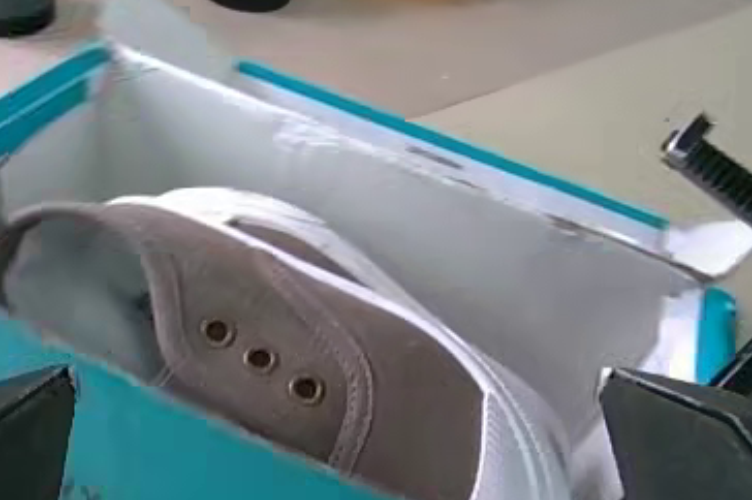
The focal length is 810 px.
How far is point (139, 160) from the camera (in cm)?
26.4
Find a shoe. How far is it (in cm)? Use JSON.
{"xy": [224, 296], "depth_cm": 19.7}
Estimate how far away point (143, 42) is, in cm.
25.3
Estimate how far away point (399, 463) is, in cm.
19.5
